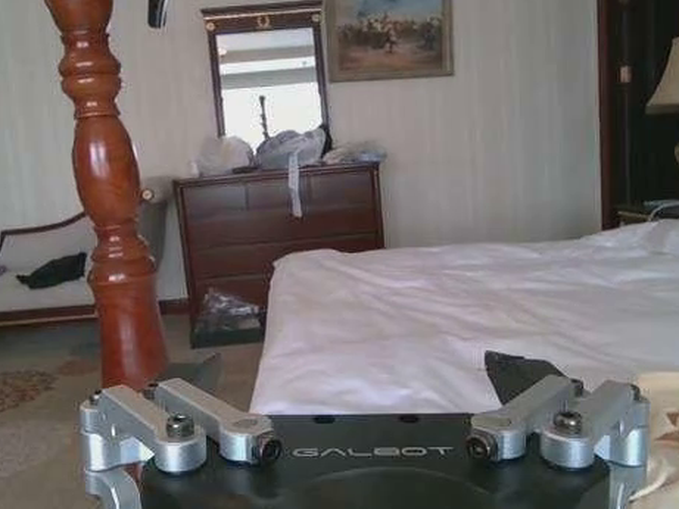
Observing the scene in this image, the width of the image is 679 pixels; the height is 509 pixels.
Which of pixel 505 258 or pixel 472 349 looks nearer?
pixel 472 349

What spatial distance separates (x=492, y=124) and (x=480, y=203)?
0.53 m

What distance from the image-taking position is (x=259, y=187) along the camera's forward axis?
3.29 meters

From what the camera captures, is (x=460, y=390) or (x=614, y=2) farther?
(x=614, y=2)

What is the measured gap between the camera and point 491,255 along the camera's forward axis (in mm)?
1737

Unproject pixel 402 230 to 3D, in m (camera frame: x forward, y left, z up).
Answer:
(3.920, -0.425, 0.166)

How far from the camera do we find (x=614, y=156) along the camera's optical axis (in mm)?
3825

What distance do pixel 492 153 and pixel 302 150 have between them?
1.36 m

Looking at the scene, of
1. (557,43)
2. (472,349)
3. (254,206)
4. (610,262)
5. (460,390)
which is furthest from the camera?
(557,43)

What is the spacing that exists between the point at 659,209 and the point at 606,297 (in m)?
1.58

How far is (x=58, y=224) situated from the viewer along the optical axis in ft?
11.86

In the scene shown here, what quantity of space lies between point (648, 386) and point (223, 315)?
2.79 m

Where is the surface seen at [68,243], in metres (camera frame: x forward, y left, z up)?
(3.553, 1.686, 0.069)

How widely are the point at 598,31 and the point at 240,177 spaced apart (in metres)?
2.52

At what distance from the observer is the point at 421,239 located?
3941 millimetres

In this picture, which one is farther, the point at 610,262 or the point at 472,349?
the point at 610,262

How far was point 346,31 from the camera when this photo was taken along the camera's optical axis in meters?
3.65

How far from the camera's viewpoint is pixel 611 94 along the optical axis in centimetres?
376.1

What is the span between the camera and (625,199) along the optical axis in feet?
12.67

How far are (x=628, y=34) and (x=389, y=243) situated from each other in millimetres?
2028

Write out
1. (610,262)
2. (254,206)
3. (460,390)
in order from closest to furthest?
(460,390)
(610,262)
(254,206)

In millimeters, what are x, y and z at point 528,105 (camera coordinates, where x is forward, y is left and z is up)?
(3853, -1255, 998)

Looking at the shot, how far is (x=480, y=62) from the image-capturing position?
3.78 m
